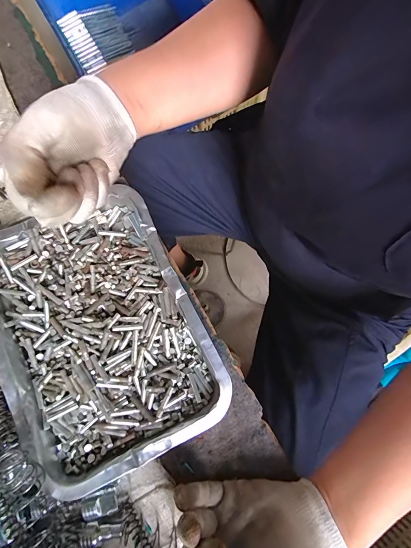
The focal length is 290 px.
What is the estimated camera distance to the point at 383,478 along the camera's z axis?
0.784 ft

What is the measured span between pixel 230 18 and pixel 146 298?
10.92 inches

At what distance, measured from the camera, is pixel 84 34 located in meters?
0.672

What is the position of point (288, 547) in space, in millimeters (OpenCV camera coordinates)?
(61, 203, 210)

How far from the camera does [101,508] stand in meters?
0.244

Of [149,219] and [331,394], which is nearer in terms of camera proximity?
[149,219]

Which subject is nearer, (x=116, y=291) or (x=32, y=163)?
(x=32, y=163)

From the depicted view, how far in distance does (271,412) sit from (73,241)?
1.043 feet

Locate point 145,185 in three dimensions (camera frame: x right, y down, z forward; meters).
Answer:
(-0.096, -0.139, 0.463)

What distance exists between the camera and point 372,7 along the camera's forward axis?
6.76 inches

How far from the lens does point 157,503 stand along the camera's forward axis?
26.0 centimetres

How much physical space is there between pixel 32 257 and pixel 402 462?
382 millimetres

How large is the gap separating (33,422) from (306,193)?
30.8 centimetres

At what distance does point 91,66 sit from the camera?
66.6 cm

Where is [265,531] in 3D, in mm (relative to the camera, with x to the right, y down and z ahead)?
(47, 205, 225)

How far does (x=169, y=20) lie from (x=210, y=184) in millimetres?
584

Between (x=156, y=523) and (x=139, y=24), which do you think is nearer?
(x=156, y=523)

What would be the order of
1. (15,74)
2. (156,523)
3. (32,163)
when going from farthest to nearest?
1. (15,74)
2. (156,523)
3. (32,163)

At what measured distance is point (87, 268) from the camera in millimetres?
279

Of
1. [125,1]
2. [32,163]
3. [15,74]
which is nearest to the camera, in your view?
[32,163]

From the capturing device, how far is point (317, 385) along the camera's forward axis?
0.380 meters

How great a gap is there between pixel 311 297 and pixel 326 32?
0.308m

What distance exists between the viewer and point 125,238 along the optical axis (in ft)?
0.986
